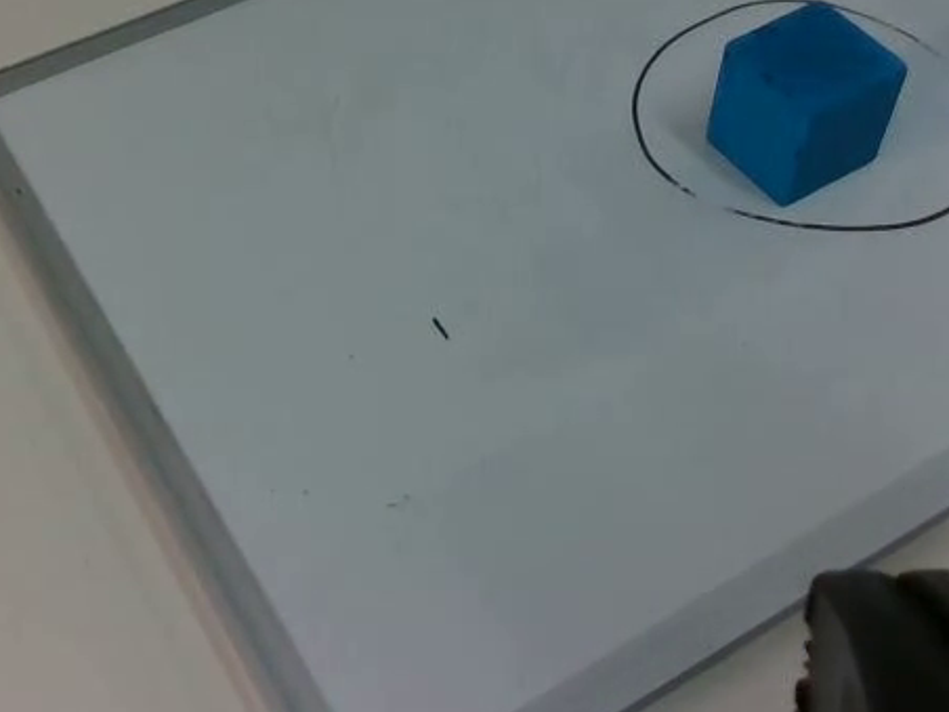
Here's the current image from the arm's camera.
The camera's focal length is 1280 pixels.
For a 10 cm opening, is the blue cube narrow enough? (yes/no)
Yes
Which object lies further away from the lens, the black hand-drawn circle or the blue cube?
The black hand-drawn circle
